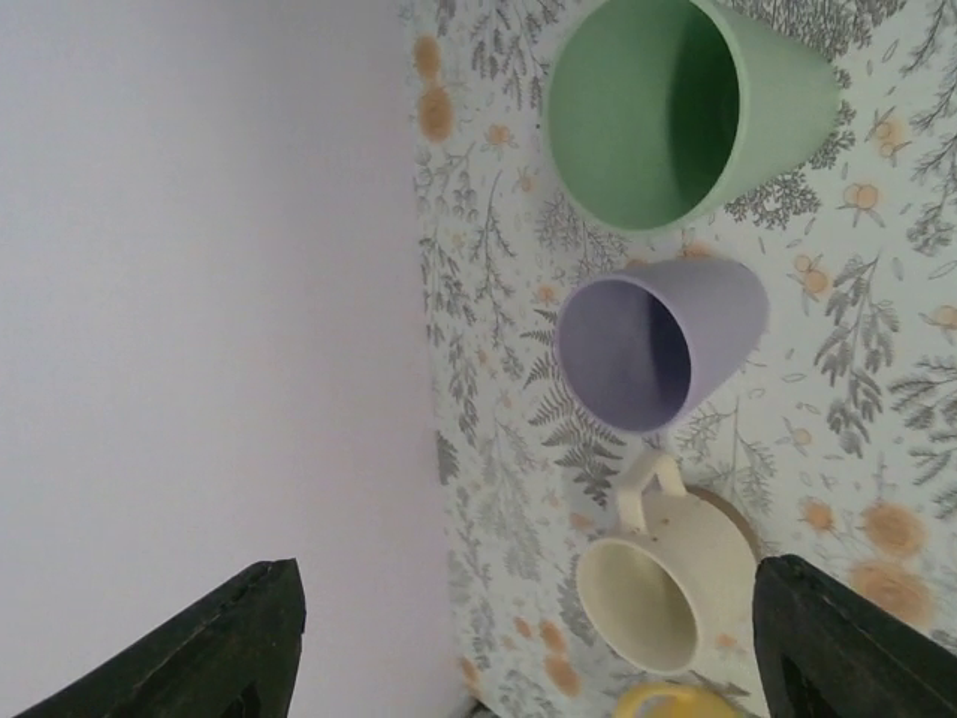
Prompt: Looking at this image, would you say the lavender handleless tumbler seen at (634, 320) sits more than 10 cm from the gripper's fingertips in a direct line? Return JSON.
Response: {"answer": true}

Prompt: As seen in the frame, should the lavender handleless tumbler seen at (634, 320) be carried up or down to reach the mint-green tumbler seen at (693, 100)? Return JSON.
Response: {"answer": "up"}

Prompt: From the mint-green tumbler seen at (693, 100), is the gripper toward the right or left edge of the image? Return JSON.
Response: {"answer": "left"}

